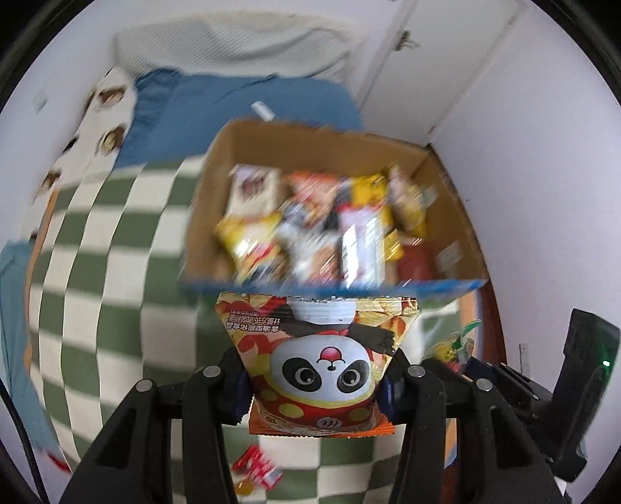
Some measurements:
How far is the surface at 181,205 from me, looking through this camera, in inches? 11.7
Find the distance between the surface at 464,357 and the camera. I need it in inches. 6.6
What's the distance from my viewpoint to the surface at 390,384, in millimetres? 75
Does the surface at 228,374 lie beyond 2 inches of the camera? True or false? True
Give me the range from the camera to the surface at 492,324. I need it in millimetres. 1359
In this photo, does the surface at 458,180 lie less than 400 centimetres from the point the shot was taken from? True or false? True
